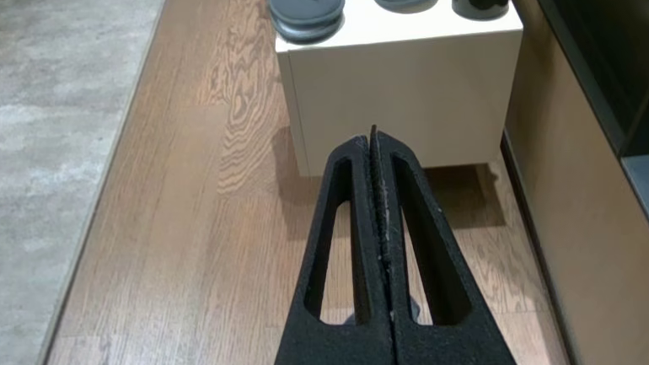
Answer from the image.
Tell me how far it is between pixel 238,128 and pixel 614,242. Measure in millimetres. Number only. 859
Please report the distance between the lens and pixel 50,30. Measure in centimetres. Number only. 163.9
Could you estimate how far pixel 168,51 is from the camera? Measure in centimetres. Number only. 152.2
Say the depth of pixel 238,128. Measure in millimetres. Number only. 1294
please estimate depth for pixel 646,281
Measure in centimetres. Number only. 62.2
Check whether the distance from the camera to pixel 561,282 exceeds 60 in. no
